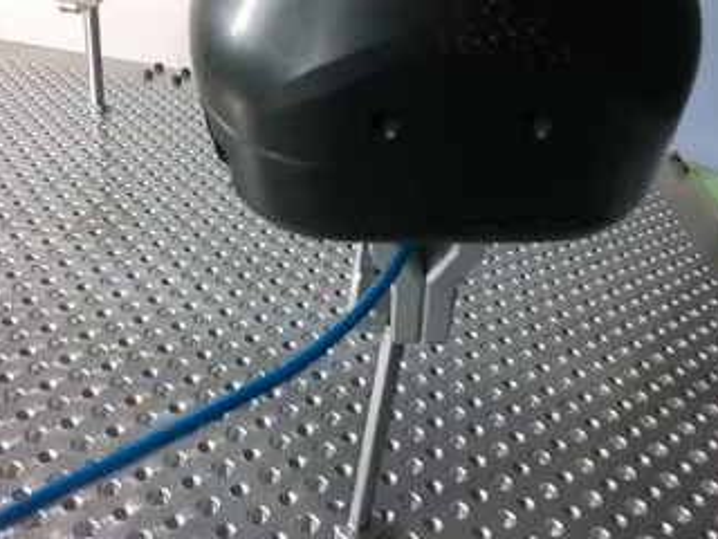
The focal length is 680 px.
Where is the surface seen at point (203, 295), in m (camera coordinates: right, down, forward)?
(-0.090, 0.015, 0.394)

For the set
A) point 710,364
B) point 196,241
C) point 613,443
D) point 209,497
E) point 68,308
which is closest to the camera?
point 209,497

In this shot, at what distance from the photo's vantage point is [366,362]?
0.360 metres

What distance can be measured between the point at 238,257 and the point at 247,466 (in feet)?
0.575

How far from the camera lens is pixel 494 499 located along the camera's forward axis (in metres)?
0.289

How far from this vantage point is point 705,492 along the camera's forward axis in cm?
31.0

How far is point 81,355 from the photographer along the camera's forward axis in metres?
0.336

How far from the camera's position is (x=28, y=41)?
0.776 meters

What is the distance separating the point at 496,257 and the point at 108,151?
12.36 inches

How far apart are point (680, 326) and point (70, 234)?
1.282ft

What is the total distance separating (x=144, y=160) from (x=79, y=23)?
33.7cm

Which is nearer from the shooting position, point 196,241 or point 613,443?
point 613,443

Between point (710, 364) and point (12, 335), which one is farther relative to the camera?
point (710, 364)

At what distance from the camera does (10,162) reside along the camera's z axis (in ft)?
1.665

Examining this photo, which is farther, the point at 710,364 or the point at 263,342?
the point at 710,364

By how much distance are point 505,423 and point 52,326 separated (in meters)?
0.235

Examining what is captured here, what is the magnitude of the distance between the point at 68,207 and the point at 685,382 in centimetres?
40.2

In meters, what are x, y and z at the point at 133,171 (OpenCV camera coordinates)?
(-0.170, -0.073, 0.521)

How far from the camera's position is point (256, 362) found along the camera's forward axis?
1.142 ft

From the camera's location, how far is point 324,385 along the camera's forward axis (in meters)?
0.340

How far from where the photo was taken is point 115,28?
0.761 m

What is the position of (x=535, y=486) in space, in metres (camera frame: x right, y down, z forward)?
(0.079, 0.097, 0.301)

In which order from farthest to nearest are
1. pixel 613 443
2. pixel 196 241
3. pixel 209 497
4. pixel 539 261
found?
pixel 539 261 > pixel 196 241 > pixel 613 443 > pixel 209 497
